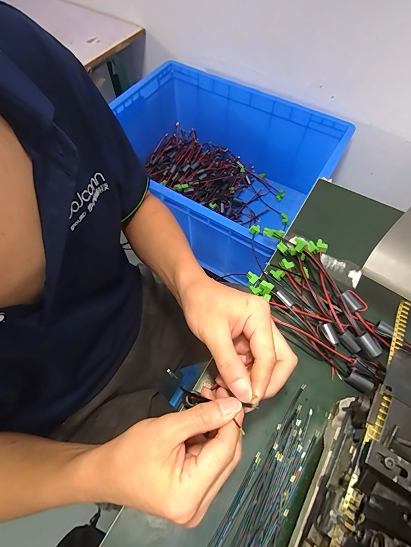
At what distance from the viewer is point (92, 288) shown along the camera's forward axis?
0.343 m

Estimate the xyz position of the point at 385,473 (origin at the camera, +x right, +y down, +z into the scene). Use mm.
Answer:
(138, 154, 212)

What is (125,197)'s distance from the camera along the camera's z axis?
367 mm

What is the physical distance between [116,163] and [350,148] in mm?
660

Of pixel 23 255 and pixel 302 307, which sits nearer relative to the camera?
pixel 23 255

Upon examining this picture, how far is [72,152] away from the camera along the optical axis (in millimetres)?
217

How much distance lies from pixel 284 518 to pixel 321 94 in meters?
0.795

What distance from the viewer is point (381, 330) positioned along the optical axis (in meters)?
0.351

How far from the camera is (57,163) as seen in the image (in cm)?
22.3

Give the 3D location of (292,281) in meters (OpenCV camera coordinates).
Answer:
(0.129, 0.012, 0.411)

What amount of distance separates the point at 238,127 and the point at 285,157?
0.525ft

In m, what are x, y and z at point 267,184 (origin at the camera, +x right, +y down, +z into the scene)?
(0.186, -0.271, 0.836)

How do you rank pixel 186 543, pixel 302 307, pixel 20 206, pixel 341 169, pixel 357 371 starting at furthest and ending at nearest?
pixel 341 169 → pixel 302 307 → pixel 357 371 → pixel 186 543 → pixel 20 206

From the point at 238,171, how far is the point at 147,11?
485 millimetres

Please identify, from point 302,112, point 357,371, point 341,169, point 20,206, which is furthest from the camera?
point 341,169

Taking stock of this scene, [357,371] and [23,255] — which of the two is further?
[357,371]

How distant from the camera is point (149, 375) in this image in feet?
1.689

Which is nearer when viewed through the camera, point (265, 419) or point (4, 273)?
point (4, 273)

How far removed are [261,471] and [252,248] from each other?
1.127 ft

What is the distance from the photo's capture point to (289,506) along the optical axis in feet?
0.959

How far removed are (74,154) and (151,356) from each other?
391mm

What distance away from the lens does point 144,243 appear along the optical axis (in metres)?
0.400

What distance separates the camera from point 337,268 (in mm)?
429
